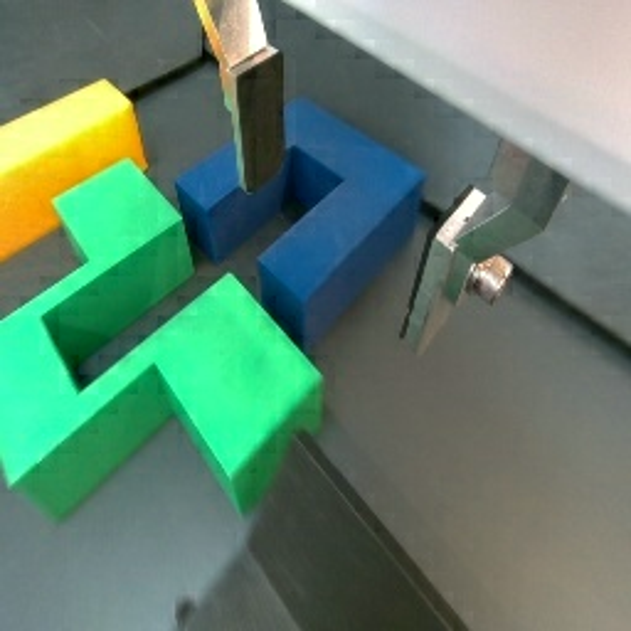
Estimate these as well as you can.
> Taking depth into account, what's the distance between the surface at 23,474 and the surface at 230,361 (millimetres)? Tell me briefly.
About 76 mm apart.
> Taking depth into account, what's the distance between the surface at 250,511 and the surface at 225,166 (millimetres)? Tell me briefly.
About 141 mm apart.
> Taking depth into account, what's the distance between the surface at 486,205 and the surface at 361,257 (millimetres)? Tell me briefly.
About 95 mm apart.
